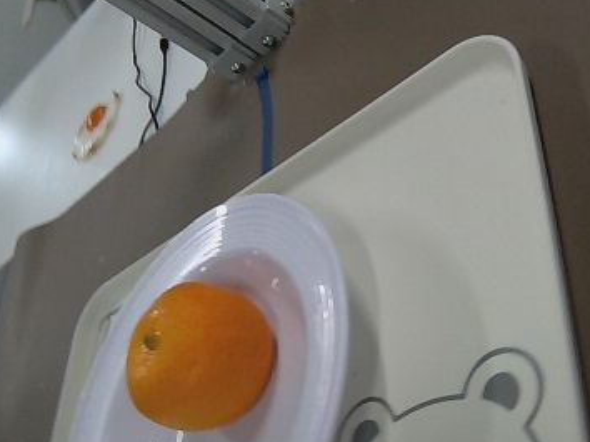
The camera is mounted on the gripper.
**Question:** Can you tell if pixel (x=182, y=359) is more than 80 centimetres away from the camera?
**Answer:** no

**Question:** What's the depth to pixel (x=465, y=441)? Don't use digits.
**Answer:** twenty-six centimetres

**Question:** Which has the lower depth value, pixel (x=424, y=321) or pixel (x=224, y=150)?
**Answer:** pixel (x=424, y=321)

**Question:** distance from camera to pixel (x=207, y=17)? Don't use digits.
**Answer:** fifty-one centimetres

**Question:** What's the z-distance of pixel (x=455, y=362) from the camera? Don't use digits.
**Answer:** twenty-eight centimetres

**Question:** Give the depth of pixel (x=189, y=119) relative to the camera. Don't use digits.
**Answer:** fifty-five centimetres

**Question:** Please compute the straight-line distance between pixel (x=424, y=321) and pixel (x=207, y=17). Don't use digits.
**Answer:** twenty-nine centimetres

